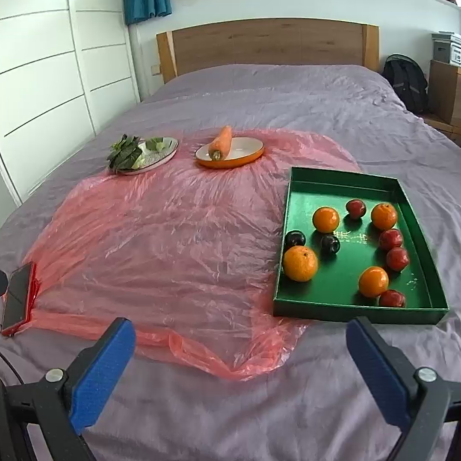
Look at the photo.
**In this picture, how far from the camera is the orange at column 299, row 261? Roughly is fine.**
Approx. 12 in

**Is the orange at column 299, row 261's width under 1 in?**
No

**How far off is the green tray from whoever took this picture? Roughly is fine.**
Approx. 12 in

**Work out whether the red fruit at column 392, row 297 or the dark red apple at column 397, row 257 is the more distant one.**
The dark red apple

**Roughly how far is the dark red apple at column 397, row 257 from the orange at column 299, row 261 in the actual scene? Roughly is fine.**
Approx. 5 in

